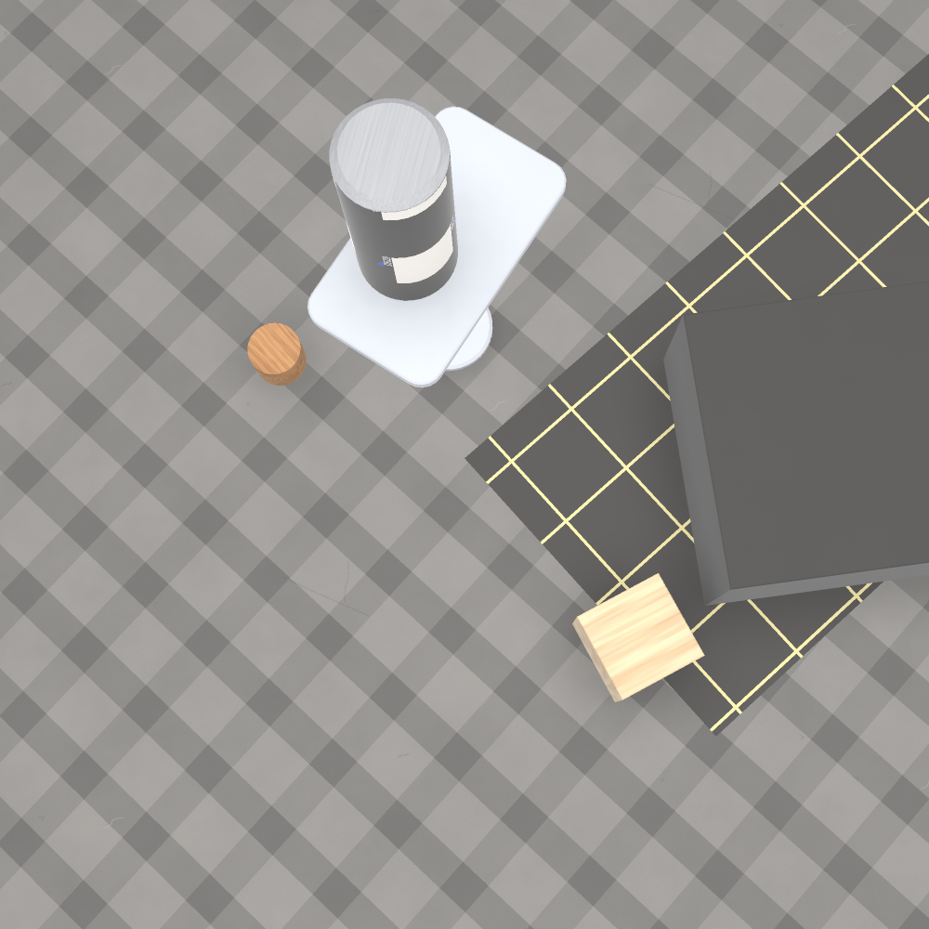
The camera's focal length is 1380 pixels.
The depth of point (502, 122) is 91.9 cm.
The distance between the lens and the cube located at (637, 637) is 79.8 cm.
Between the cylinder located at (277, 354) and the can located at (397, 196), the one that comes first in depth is the can.
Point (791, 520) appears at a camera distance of 76.5 cm.
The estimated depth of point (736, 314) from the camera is 78.9 cm.
